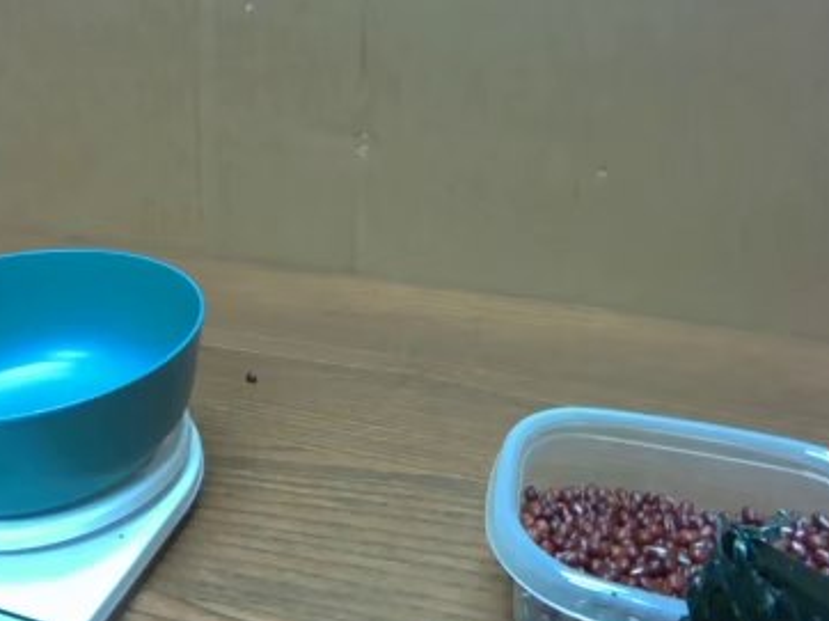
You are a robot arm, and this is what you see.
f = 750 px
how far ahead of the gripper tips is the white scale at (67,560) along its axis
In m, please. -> 0.164 metres
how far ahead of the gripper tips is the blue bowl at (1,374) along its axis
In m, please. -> 0.271 metres
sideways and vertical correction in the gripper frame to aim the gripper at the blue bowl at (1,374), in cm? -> Left: 18.6 centimetres / down: 13.3 centimetres
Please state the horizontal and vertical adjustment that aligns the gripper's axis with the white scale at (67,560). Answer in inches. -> Left: 4.6 inches / down: 6.3 inches
